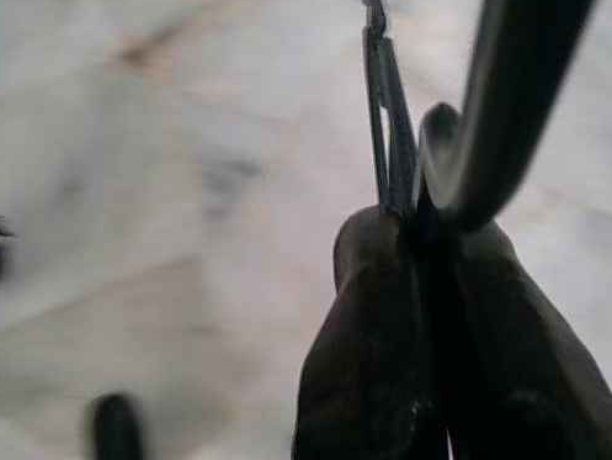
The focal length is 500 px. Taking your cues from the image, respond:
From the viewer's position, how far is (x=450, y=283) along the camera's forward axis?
6.7 cm

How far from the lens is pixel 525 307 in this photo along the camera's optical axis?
61 mm

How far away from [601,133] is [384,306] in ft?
2.529

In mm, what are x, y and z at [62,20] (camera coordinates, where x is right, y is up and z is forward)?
(-369, 318, 781)

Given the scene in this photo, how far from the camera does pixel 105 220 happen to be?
72.4 cm

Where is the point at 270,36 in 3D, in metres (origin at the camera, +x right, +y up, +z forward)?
(-0.052, 0.287, 0.745)

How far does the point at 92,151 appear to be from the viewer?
0.743 metres

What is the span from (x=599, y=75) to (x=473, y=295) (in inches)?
31.42

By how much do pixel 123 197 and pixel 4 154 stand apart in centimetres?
19.4

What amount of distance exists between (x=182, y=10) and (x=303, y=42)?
19.1cm

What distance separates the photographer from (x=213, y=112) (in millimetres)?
733

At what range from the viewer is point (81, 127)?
75.1 cm

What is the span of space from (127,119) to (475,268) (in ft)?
2.475

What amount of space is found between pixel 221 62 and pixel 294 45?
112mm

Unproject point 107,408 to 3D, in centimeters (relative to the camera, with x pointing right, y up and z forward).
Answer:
(-24.3, -22.0, 62.3)

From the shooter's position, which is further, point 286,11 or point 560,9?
point 286,11

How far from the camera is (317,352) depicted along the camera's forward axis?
0.065 m

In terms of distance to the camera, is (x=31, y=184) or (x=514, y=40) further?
(x=31, y=184)

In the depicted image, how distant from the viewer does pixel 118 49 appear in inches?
30.09

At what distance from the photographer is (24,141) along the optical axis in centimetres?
75.6
